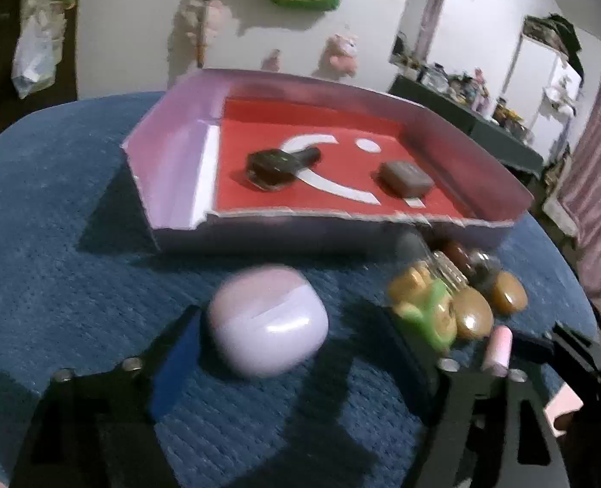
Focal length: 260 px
From the viewpoint of this photo, the surface at (x=115, y=314) is 106 mm away.
Straight-line distance, the surface at (x=115, y=314) to the surface at (x=489, y=355): 206 mm.
The vector from the surface at (x=209, y=284) to the surface at (x=391, y=29) has a length of 1696 mm.
The photo places the surface at (x=177, y=341) at a depth of 80 mm.
Going straight from the surface at (x=465, y=270) to the surface at (x=177, y=341) covers 185 mm.
